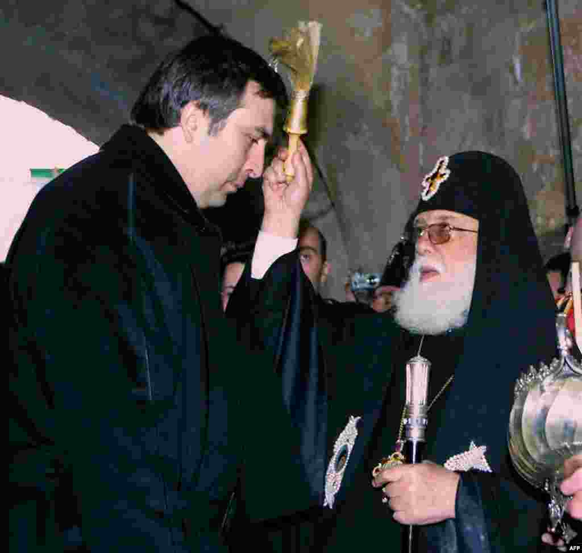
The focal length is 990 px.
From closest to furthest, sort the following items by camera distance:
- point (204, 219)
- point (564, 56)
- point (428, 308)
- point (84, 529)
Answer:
1. point (84, 529)
2. point (204, 219)
3. point (428, 308)
4. point (564, 56)

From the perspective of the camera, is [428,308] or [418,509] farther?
[428,308]

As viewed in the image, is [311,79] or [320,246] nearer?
[311,79]

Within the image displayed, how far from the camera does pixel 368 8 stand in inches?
247

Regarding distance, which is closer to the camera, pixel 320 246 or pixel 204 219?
pixel 204 219

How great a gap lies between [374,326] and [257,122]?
1162 mm

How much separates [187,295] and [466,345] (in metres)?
1.24

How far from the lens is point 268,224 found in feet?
11.5

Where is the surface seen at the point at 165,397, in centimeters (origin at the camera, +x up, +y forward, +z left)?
(-28, 227, 29)

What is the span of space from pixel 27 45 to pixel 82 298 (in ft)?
17.3

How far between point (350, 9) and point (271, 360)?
11.9 ft

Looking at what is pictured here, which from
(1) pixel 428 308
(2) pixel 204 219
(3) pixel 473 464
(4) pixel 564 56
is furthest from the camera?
(4) pixel 564 56

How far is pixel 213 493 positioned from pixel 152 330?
46 centimetres

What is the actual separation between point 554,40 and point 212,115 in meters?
2.30

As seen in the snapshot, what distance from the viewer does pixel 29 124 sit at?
830 centimetres

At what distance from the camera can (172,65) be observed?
9.51 ft

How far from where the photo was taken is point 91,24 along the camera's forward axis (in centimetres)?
681

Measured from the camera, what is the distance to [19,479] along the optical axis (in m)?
2.23

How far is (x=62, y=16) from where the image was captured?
6770 mm

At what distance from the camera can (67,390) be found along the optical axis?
86.1 inches

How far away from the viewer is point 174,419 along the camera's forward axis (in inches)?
90.0

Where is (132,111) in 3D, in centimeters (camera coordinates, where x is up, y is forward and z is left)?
(51, 304, 49)

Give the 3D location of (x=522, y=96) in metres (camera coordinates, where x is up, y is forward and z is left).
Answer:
(1.00, 5.51, -1.29)
